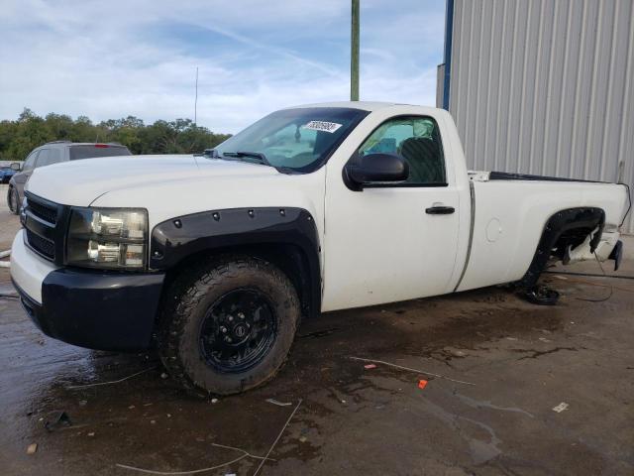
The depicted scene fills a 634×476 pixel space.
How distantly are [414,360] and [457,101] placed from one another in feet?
31.3

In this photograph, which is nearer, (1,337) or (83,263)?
(83,263)

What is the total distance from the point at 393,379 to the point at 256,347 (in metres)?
0.95

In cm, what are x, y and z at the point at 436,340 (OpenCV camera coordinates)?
(95, 82, 440)

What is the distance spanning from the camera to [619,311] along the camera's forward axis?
5402 mm

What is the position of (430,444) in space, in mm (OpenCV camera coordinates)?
(578, 1052, 2807)

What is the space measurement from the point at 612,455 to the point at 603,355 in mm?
1618

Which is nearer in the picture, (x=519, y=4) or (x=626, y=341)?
(x=626, y=341)

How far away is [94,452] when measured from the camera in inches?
105

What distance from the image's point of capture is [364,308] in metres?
5.24

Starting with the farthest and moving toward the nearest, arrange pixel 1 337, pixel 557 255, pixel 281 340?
pixel 557 255 > pixel 1 337 > pixel 281 340

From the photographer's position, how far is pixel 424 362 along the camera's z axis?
3.92 metres

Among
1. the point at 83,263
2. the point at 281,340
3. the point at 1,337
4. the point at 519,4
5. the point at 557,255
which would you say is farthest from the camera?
the point at 519,4

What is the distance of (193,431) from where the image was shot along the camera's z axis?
2887 mm

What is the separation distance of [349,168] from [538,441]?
1886 millimetres

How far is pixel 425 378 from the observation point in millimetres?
3639

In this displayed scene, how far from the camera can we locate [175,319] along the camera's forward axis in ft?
9.65

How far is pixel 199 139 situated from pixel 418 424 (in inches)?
1295

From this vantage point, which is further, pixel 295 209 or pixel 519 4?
pixel 519 4

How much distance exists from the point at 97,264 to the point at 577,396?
2.94 m

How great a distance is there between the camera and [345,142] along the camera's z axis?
361 cm

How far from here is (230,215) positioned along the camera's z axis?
9.79 feet

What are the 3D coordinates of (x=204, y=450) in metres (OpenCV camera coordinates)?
(-0.55, 1.05, 2.71)
